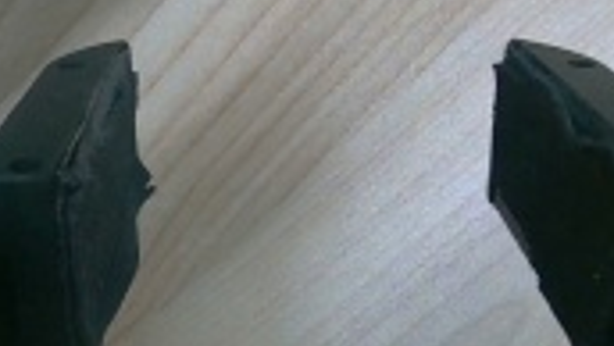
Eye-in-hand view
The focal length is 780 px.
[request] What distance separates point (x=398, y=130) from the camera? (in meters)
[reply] 0.15 m
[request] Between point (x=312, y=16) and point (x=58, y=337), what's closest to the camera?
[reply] Point (x=58, y=337)
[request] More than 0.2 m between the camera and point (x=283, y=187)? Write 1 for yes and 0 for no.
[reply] 0
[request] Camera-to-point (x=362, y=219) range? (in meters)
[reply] 0.15 m
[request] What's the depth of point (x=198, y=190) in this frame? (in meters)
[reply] 0.15 m
